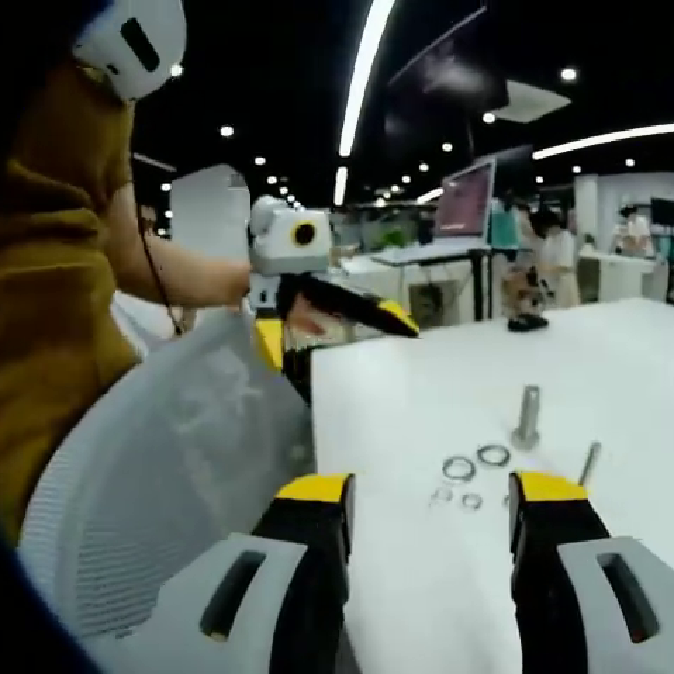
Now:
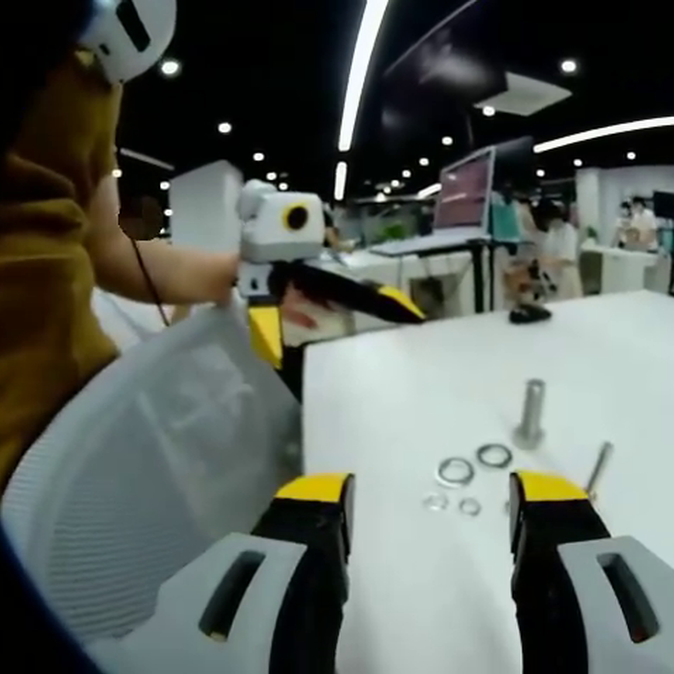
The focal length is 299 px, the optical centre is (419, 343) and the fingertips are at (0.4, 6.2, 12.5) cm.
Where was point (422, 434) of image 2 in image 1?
[426, 437]
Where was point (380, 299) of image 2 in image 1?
[382, 313]
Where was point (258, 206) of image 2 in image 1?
[269, 222]
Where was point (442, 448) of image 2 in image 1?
[444, 448]
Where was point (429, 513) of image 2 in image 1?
[431, 508]
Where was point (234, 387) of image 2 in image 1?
[239, 391]
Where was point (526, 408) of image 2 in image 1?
[523, 412]
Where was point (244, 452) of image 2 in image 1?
[251, 452]
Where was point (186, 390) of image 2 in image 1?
[191, 395]
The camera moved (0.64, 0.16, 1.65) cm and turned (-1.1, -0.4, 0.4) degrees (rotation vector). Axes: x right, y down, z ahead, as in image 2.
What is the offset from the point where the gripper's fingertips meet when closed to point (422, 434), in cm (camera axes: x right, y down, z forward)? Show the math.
Same point in image 1: (426, 437)
Lens distortion: small
Corrected for the turn = (426, 437) rotated by (1.1, 0.4, -0.4) degrees = (429, 431)
Disparity in x = 429 - 422 = 7 px, too small to triangulate
Estimated depth ≈ 30.0 cm
Right of the camera ≈ 0.3 cm
Down from the camera ≈ 9.3 cm
From the fingertips = (right, down, depth) - fingertips = (0.3, 9.3, 30.0) - (0.4, 6.2, 12.5) = (-0.1, 3.1, 17.5) cm
Would the fingertips close on that exact spot? no
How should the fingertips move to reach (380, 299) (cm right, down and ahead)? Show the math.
Same point in image 1: (382, 313)
Lens distortion: small
Corrected for the turn = (382, 313) rotated by (1.1, 0.4, -0.4) degrees = (384, 307)
Disparity in y = 307 - 299 = 8 px, too small to triangulate
Estimated depth ≈ 25.4 cm
Right of the camera ≈ -3.4 cm
Down from the camera ≈ -3.9 cm
From the fingertips = (right, down, depth) - fingertips = (-3.4, -3.9, 25.4) - (0.4, 6.2, 12.5) = (-3.8, -10.1, 12.9) cm
Would the fingertips close on that exact spot? no
